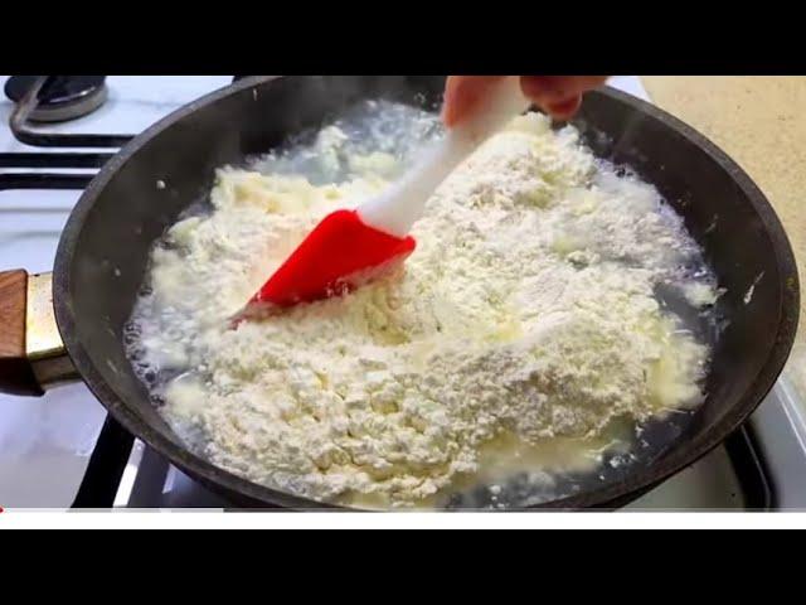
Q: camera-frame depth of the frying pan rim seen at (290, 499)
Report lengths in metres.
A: approx. 0.451 metres
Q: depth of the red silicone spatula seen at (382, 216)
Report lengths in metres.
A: approx. 0.556 metres
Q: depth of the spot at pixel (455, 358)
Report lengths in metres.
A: approx. 0.534 metres
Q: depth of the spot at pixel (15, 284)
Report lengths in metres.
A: approx. 0.550 metres
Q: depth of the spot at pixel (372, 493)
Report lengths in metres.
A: approx. 0.508 metres
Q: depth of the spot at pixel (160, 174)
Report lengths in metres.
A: approx. 0.608 metres
